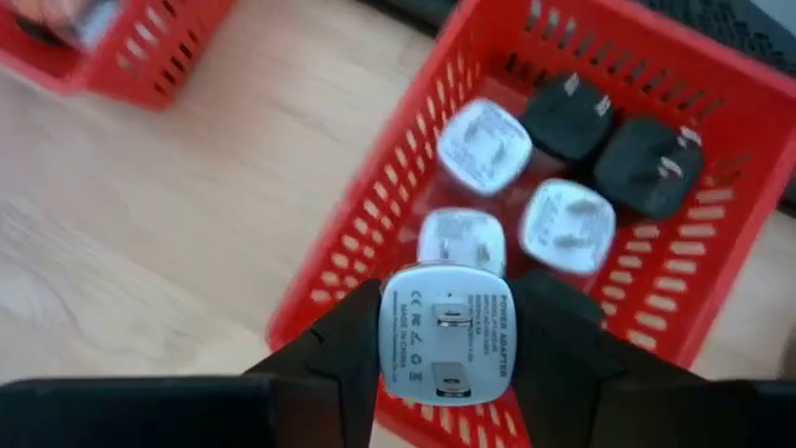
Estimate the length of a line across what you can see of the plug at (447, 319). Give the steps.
Physical size ≈ 2.9 cm
Edge pixels: (447, 265), (447, 405)
Apparent size = 405 − 265 = 140 px
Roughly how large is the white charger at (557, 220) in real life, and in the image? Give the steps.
Physical size ≈ 3.0 cm
Edge pixels: (528, 206), (610, 247)
Apparent size = √((610 − 528)² + (247 − 206)²) = 92 px
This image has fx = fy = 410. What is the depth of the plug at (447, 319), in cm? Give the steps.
Depth = focal length × physical size ÷ apparent size = 410 × 2.9 ÷ 140 = 8.5 cm
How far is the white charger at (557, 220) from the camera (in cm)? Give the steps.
Depth = focal length × physical size ÷ apparent size = 410 × 3.0 ÷ 92 = 13.4 cm
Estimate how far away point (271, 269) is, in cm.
17.8
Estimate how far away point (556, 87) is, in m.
0.143
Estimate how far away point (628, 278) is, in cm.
15.0
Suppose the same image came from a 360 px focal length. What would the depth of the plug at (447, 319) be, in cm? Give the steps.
Depth = focal length × physical size ÷ apparent size = 360 × 2.9 ÷ 140 = 7.5 cm
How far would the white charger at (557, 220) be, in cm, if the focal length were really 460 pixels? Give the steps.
Depth = focal length × physical size ÷ apparent size = 460 × 3.0 ÷ 92 = 15.0 cm
